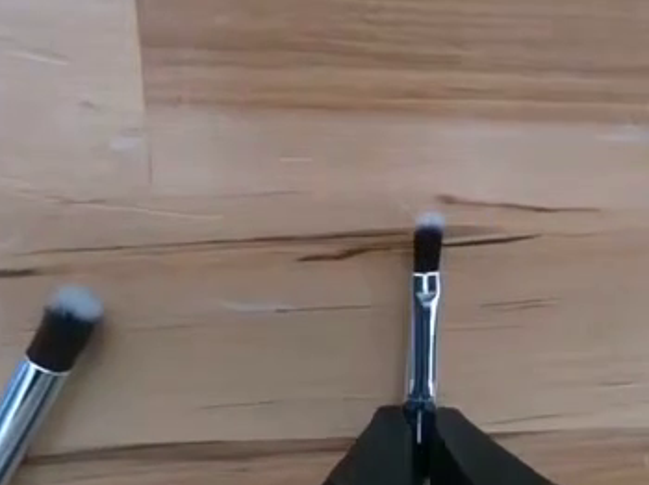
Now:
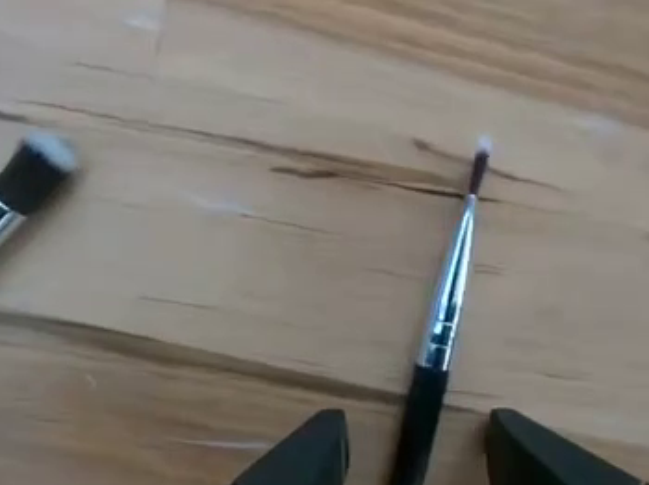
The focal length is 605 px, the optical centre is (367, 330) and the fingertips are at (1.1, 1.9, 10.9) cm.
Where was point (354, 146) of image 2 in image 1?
[379, 217]
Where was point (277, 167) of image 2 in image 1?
[304, 257]
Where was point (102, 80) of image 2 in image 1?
[101, 211]
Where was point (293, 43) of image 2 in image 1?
[290, 119]
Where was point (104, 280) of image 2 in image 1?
[165, 402]
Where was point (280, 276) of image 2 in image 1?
[330, 358]
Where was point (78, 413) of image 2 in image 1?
out of view
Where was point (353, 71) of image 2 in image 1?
[360, 135]
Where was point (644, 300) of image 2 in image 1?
out of view
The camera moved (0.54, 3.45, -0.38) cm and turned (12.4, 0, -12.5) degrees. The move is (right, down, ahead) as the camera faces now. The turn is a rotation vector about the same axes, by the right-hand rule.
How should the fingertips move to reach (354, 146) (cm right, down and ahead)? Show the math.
In image 1: (379, 217)
Lens distortion: small
Without the rotation = (379, 217) rotated by (-12.4, 0, 12.5) degrees = (388, 353)
Shift in y = 353 - 146 = 207 px
Pixels from centre = 353 - 330 = 23 px
Depth = (focal length * move down - pixels from centre * move ahead) / shift = (605 * 3.45 - 23 * (-0.38)) / 207 = (2087.25 - (-8.74)) / 207 = 2095.99 / 207 = 10.1 cm
Right of the camera = (x - centre x) * depth / focal length = (354 - 367) * 10.1 / 605 = -0.2 cm
Down from the camera = (y - centre y) * depth / focal length = (146 - 330) * 10.1 / 605 = -3.1 cm
Offset = (right, down, depth) - fingertips = (-0.2, -3.1, 10.1) - (1.1, 1.9, 10.9) = (-1.3, -5.0, -0.8) cm
Between the fingers? no
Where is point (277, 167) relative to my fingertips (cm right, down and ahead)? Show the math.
In image 1: (304, 257)
Lens distortion: small
Without the rotation = (304, 257) rotated by (-12.4, 0, 12.5) degrees = (307, 376)
Shift in y = 376 - 167 = 209 px
Pixels from centre = 376 - 330 = 46 px
Depth = (focal length * move down - pixels from centre * move ahead) / shift = (605 * 3.45 - 46 * (-0.38)) / 209 = (2087.25 - (-17.48)) / 209 = 2104.73 / 209 = 10.1 cm
Right of the camera = (x - centre x) * depth / focal length = (277 - 367) * 10.1 / 605 = -1.5 cm
Down from the camera = (y - centre y) * depth / focal length = (167 - 330) * 10.1 / 605 = -2.7 cm
Offset = (right, down, depth) - fingertips = (-1.5, -2.7, 10.1) - (1.1, 1.9, 10.9) = (-2.6, -4.6, -0.8) cm
Between the fingers? no
